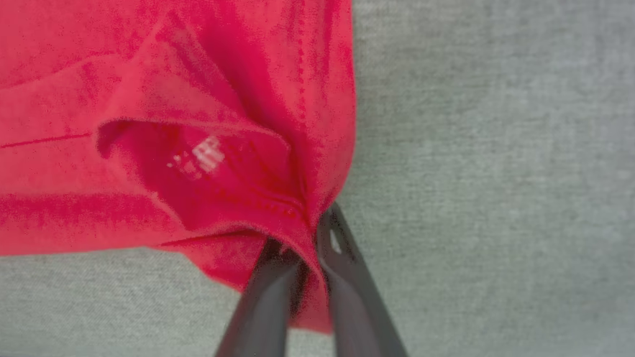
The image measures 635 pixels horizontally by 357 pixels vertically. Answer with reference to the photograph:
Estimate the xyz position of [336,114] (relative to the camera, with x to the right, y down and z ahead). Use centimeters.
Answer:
(0.5, -1.8, 9.9)

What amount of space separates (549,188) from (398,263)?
0.169 ft

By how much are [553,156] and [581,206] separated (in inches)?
0.77

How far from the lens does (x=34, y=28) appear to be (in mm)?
102

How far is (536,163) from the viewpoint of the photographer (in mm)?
107

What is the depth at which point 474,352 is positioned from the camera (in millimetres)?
125

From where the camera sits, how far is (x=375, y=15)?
0.10 m

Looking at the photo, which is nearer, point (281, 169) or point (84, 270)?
point (281, 169)

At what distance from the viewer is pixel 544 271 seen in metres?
0.12

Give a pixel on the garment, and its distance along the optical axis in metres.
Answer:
[60, 76], 0.102 metres

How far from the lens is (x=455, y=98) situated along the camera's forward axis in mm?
103

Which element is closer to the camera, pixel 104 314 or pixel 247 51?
pixel 247 51

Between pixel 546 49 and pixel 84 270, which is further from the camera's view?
pixel 84 270

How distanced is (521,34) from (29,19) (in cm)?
14.3

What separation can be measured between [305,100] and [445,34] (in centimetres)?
4.3

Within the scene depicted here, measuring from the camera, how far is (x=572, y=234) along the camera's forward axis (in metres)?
0.11

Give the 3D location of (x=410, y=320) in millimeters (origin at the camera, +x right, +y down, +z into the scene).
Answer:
(32, 49, 121)

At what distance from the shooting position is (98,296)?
0.13m
